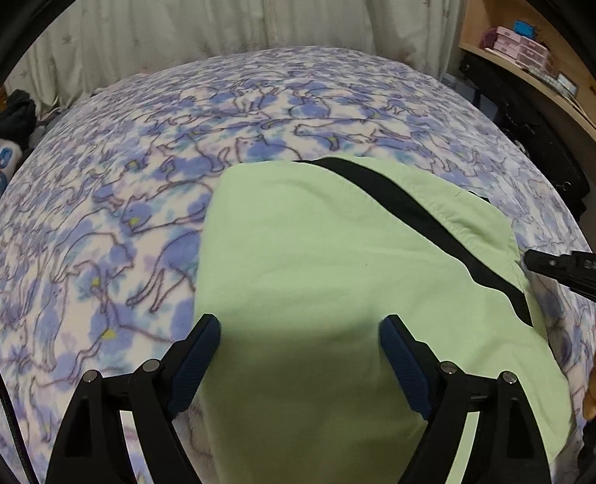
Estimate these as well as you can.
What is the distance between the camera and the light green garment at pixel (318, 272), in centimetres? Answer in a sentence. The camera's distance to the light green garment at pixel (318, 272) comes out to 12.0 cm.
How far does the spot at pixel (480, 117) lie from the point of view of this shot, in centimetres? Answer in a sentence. Relative to the camera, the spot at pixel (480, 117) sits at a depth of 44.4 cm.
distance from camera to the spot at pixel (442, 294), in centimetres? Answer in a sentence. The scene depth at the spot at pixel (442, 294) is 12.8 cm.
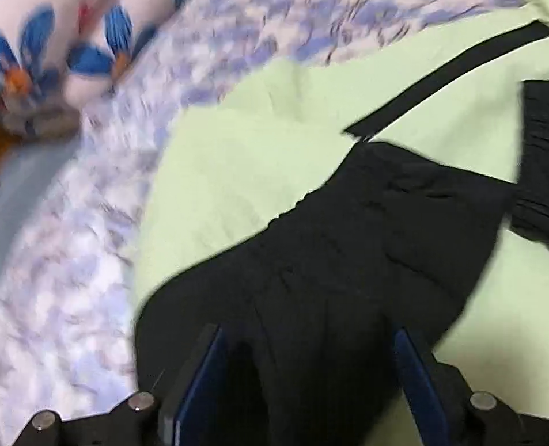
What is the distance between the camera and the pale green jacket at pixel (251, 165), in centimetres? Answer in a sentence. The camera's distance to the pale green jacket at pixel (251, 165) comes out to 23.1 cm.
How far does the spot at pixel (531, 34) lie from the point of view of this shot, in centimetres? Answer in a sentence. Relative to the camera, the spot at pixel (531, 34) sits at a depth of 18.6 cm.
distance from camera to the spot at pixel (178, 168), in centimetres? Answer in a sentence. The scene depth at the spot at pixel (178, 168) is 26.3 cm.
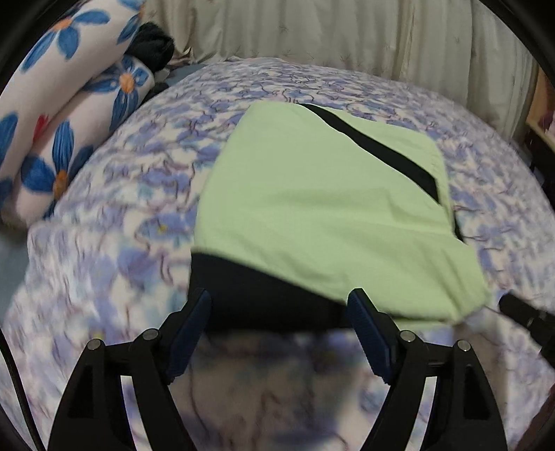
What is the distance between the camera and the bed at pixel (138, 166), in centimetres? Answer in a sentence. The camera's distance to the bed at pixel (138, 166) comes out to 27.8 cm.
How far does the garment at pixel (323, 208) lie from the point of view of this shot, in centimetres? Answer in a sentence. Relative to the camera, the garment at pixel (323, 208) sits at a depth of 18.8 cm.
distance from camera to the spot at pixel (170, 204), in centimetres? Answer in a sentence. The scene depth at the spot at pixel (170, 204) is 23.7 cm.
